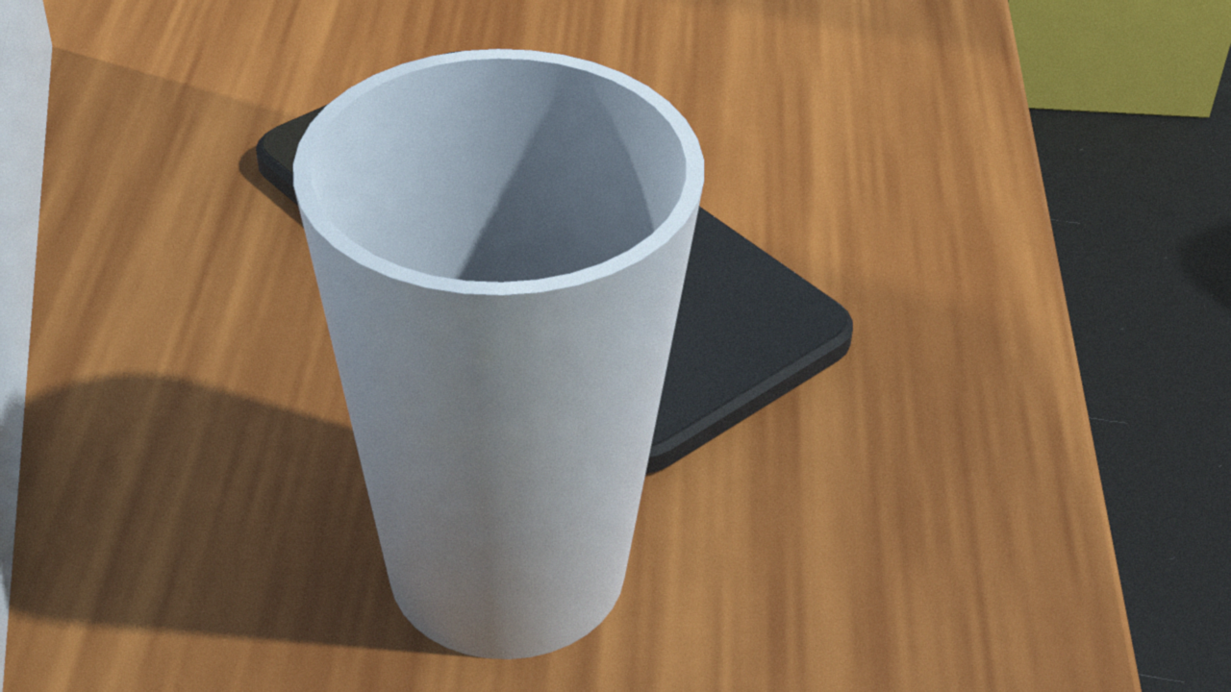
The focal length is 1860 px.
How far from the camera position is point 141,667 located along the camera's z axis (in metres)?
0.36

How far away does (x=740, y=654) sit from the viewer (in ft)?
1.20

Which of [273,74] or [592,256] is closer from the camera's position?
[592,256]

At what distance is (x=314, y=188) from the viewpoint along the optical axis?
31.0cm

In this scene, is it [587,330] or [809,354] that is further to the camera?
[809,354]

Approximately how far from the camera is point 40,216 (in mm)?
462

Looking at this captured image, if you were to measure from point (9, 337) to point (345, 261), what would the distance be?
5.46 inches

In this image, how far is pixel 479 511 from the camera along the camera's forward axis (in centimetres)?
32.8

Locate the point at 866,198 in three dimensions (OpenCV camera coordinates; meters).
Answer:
(0.064, -0.038, 0.476)

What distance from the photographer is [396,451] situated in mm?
324

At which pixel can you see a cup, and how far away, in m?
(510, 371), 0.300 m

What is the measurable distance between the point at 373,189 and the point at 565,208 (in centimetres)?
3.7

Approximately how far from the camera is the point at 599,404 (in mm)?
314

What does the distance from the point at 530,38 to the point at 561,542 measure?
0.741ft

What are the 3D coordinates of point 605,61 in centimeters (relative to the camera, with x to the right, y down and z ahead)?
(-0.3, -8.0, 52.0)

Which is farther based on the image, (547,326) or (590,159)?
(590,159)

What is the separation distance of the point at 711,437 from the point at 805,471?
2.2cm

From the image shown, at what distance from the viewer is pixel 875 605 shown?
0.38 m
